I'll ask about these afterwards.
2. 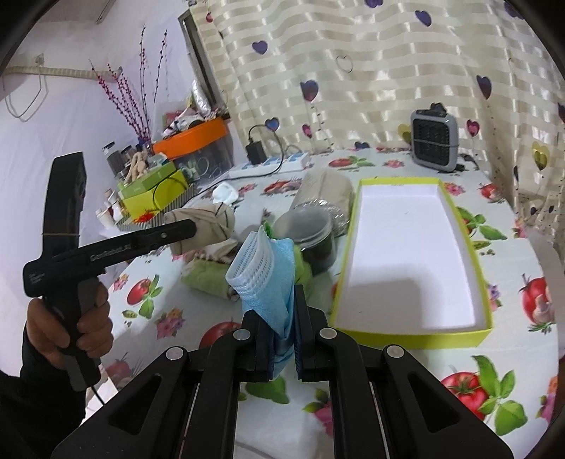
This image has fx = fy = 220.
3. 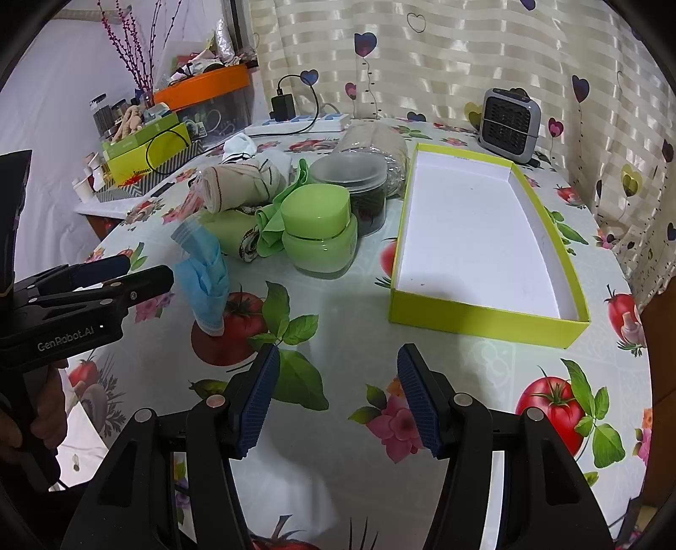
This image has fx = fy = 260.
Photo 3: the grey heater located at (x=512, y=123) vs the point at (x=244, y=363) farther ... The grey heater located at (x=512, y=123)
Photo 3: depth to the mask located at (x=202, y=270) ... 15.3 cm
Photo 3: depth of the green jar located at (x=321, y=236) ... 17.2 cm
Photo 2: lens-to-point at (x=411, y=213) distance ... 28.9 cm
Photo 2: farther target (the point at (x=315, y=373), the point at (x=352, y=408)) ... The point at (x=315, y=373)
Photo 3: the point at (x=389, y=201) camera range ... 27.2 cm
